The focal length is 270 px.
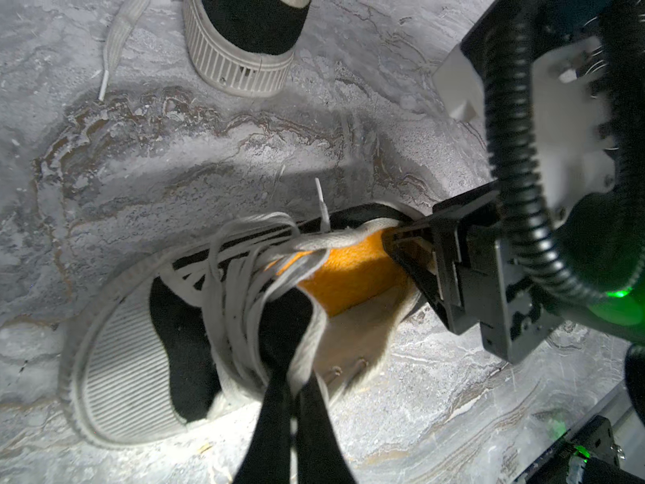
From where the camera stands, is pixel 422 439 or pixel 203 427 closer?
pixel 203 427

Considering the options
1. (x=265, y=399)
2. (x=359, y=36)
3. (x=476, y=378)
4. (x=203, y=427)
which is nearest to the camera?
(x=265, y=399)

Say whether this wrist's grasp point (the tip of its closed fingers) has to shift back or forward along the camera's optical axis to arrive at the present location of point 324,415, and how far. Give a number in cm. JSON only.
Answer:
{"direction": "back", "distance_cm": 2.4}

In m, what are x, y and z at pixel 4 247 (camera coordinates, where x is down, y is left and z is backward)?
(0.003, 0.174, -0.131)

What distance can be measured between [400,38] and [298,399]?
34.3cm

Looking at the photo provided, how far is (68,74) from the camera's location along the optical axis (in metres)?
0.149

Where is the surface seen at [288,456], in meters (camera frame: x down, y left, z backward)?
(0.045, 0.008, -0.062)

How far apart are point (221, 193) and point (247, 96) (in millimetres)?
70

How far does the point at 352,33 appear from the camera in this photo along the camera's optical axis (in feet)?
0.862

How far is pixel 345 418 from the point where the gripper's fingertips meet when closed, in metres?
0.161

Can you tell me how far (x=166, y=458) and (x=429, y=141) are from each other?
343 millimetres

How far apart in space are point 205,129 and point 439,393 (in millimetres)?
307

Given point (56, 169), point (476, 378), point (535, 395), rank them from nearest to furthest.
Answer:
1. point (56, 169)
2. point (476, 378)
3. point (535, 395)

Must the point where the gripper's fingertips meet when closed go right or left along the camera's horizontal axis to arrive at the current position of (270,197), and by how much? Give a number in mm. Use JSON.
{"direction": "left", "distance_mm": 33}

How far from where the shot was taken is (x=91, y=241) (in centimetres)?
15.0

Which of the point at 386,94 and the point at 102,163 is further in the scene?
the point at 386,94

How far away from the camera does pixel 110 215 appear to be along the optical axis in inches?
6.13

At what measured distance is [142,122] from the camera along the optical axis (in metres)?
0.168

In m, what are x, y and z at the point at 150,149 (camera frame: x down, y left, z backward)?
(-0.058, 0.116, -0.169)

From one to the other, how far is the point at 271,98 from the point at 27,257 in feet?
0.622

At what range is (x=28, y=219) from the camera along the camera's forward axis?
13.6 cm

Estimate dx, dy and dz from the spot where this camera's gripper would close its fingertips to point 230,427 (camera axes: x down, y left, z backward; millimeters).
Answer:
(72, 54, -87)

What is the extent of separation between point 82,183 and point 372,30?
290 mm

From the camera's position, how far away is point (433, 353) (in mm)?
284

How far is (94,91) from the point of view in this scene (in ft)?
0.508

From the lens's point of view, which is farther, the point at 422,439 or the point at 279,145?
the point at 422,439

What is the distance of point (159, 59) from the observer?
0.175 meters
